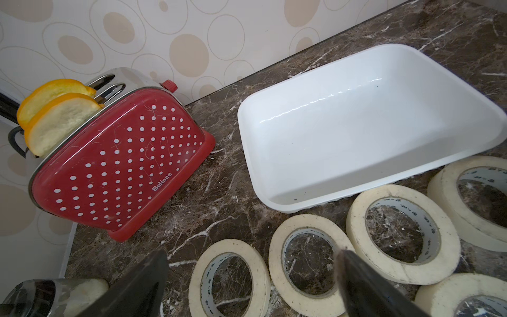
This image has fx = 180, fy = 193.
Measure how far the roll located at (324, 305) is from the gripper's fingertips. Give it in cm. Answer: 18.7 centimetres
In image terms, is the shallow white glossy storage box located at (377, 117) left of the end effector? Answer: No
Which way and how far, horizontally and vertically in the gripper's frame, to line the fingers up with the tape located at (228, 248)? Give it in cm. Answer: Left by 3.7 centimetres and down by 15.2 centimetres
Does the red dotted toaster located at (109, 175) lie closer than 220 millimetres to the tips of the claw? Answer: No
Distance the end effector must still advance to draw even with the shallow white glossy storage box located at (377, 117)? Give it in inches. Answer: 11.4 inches
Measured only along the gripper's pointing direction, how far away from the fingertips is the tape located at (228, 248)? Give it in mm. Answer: 124 millimetres
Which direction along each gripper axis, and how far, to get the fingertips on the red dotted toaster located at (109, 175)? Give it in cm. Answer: Left by 22.2 centimetres, down by 6.0 centimetres and forward by 17.6 centimetres
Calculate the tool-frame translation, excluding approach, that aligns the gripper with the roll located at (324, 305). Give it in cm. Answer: Right by 8.8 centimetres and down by 15.6 centimetres
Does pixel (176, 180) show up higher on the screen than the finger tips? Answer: Yes
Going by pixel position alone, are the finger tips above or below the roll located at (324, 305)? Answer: Above
